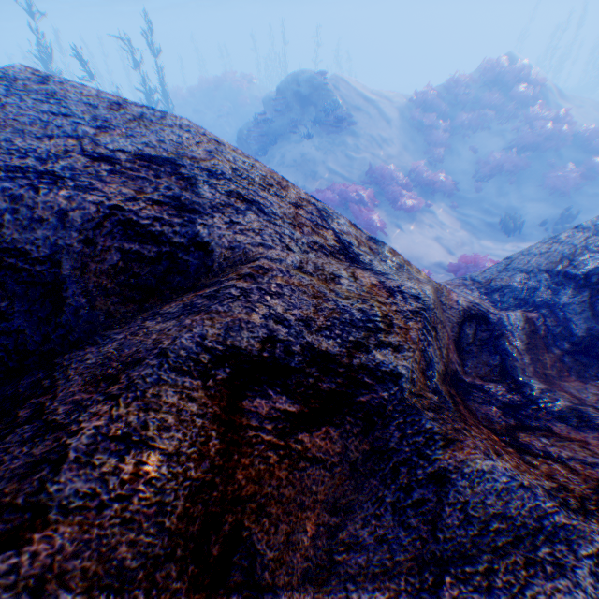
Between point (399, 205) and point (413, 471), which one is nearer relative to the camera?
point (413, 471)

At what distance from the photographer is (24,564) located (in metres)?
0.68

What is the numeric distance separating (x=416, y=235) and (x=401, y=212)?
1.26 metres

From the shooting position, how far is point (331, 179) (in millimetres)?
13039

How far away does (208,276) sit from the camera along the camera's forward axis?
1491 mm

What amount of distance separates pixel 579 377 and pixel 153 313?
3.90 m

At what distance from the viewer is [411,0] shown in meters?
62.4

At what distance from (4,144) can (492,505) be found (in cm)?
272

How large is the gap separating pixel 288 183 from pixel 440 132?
1634cm

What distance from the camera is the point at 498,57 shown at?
1520 centimetres

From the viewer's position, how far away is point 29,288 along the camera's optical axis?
51.3 inches

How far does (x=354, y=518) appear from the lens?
3.91 ft

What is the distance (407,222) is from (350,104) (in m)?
7.49

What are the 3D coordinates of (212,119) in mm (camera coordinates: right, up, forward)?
(-6734, 14015, 23297)

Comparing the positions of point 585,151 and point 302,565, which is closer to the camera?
point 302,565

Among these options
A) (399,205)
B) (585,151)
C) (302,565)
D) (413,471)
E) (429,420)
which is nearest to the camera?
(302,565)

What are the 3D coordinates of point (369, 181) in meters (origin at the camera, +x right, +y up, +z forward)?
(3.03, 5.14, 13.00)

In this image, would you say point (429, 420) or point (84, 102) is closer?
point (429, 420)

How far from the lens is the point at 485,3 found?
254ft

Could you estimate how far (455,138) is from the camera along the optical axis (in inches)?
596

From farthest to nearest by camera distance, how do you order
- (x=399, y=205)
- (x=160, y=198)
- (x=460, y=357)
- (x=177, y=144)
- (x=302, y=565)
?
(x=399, y=205), (x=460, y=357), (x=177, y=144), (x=160, y=198), (x=302, y=565)

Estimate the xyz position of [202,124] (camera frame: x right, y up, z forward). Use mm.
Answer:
(-7565, 13632, 23391)

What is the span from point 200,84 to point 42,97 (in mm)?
29459
